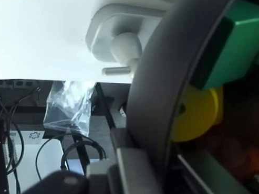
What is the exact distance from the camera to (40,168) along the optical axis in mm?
1763

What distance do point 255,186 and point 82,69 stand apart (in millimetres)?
284

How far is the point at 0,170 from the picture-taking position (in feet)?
5.275

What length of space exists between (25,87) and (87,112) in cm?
33.4

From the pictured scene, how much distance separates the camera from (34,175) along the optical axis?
170.9cm

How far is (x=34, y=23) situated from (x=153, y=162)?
0.779 feet

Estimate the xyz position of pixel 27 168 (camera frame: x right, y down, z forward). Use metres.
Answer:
(-0.466, 0.331, 1.712)

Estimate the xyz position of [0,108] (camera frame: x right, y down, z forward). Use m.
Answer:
(-0.615, 0.054, 1.778)

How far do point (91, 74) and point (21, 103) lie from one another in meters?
1.582

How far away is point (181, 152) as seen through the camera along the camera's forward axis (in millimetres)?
147

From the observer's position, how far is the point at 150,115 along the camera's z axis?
13.6 cm

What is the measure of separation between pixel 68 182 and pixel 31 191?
0.011 m

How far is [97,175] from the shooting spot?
13.2 cm

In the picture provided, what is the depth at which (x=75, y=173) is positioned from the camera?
0.386 feet

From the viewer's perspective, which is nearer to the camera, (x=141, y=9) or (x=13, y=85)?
(x=141, y=9)

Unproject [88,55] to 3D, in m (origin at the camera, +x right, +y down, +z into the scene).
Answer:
(-0.041, -0.041, 0.381)

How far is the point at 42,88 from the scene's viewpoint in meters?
1.888

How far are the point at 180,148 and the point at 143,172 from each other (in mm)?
52

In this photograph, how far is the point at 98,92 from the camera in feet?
6.227
